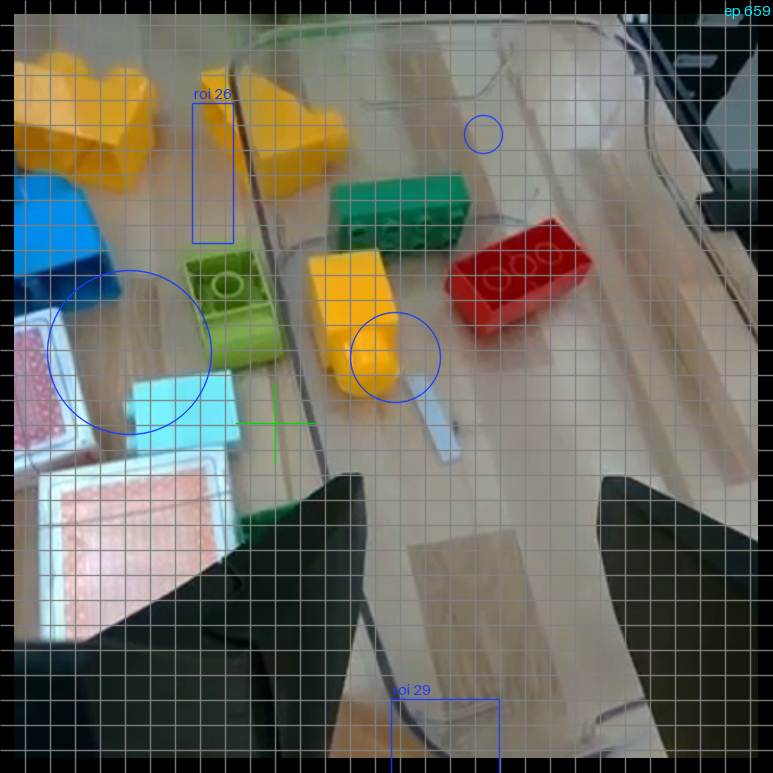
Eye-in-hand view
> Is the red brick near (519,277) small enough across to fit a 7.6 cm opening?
yes
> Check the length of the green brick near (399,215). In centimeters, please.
6.5 cm
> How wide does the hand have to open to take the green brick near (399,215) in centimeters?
3.6 cm
